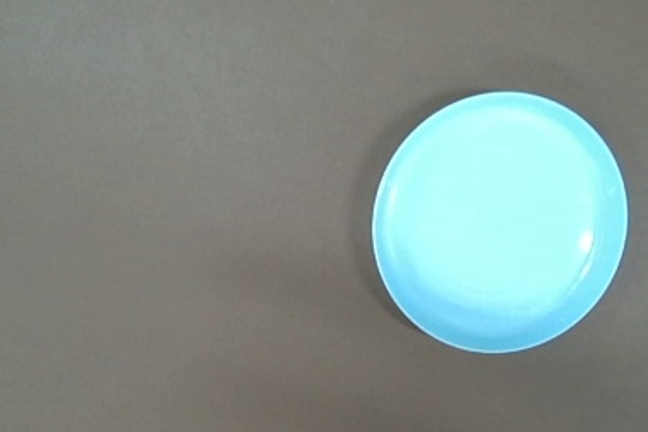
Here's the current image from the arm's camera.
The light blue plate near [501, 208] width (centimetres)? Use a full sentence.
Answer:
In reality, the light blue plate near [501, 208] is 18.5 centimetres wide.
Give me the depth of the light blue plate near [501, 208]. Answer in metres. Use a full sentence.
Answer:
Measured from the camera, the light blue plate near [501, 208] is 0.485 metres away.
